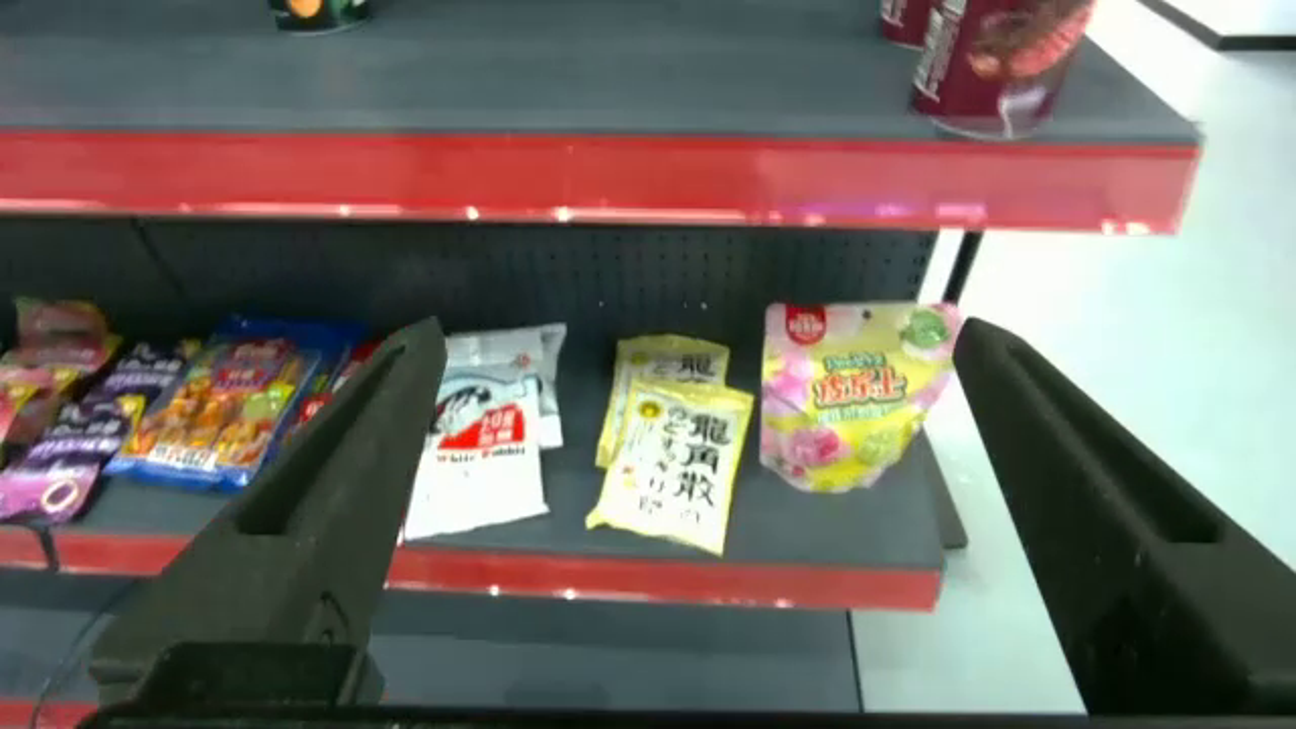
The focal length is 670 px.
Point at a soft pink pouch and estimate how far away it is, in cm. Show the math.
Position in the image: (851, 395)
Edge pixels: (762, 392), (936, 400)
Size in pixels = √((936 − 762)² + (400 − 392)²) = 174 px
Actual size ≈ 16.3 cm
Depth = focal length × actual size ÷ size in pixels = 670 × 16.3 ÷ 174 = 62.8 cm
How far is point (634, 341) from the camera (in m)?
0.804
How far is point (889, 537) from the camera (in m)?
0.645
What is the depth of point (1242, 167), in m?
1.993
